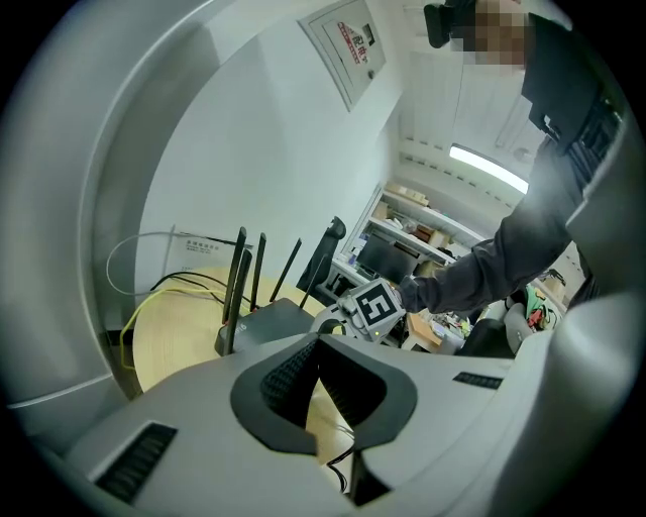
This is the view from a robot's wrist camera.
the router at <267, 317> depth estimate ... 32.8 cm
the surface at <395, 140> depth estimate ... 187.8 cm
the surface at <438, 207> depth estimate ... 246.0 cm
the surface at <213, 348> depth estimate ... 22.2 cm
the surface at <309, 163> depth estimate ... 62.4 cm
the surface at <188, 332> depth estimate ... 21.5 cm
